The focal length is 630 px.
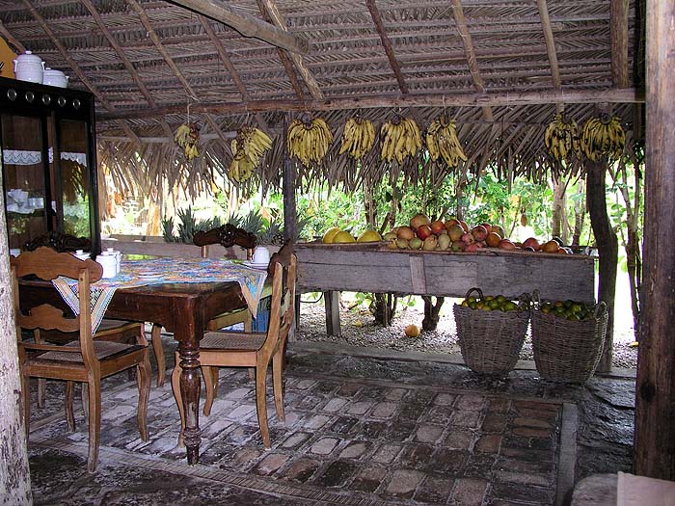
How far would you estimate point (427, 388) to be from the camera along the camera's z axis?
4.39m

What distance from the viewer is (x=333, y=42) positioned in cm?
495

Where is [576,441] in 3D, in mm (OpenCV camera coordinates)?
(1347, 1067, 3551)

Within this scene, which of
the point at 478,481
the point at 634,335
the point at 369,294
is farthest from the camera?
the point at 369,294

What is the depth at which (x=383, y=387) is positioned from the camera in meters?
4.42

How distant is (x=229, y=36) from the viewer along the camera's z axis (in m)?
5.07

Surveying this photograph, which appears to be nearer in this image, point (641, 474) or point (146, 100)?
point (641, 474)

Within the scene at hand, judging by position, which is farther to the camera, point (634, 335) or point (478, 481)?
point (634, 335)

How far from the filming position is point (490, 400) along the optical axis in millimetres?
4191

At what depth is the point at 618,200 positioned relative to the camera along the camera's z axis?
7.77 meters

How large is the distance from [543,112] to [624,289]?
442 cm

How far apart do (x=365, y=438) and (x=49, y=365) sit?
5.67 feet

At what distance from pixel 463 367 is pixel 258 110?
281 cm

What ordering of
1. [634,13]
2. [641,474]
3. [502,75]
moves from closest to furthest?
[641,474] < [634,13] < [502,75]

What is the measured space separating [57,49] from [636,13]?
4.81 m

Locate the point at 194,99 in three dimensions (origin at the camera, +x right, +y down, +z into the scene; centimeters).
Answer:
(-133, -142, 583)

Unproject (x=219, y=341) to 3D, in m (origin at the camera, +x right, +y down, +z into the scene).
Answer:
(-0.68, 0.51, 3.63)

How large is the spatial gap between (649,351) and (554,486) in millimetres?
1112

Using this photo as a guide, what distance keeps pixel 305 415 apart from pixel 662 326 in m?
2.33

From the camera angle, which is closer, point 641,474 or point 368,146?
point 641,474

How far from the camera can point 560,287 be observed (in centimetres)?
456

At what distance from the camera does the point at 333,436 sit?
3.59 metres

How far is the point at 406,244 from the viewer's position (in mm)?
5043
